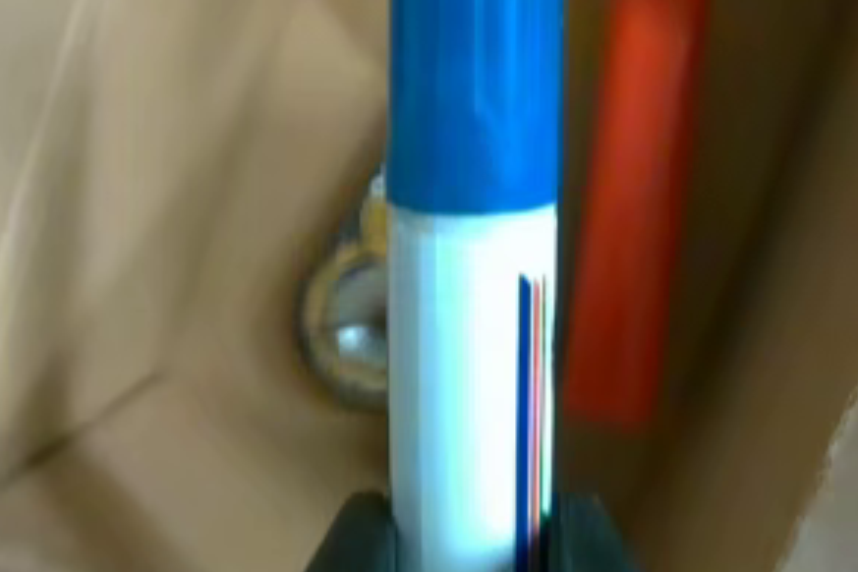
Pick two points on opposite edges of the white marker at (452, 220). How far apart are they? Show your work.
Actual span ~ 1.4 cm
Endpoints: (390, 220), (555, 221)
Apparent span = sqrt((555 - 390)**2 + (221 - 220)**2) = 165 px
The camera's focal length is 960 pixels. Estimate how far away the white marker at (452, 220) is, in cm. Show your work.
Depth = focal length * actual span / apparent span = 960 * 1.4 / 165 = 8.1 cm
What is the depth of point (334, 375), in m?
0.245
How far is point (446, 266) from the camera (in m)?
0.079
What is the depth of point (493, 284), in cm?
7.9
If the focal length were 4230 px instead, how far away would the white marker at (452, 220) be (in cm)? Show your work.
Depth = focal length * actual span / apparent span = 4230 * 1.4 / 165 = 35.9 cm
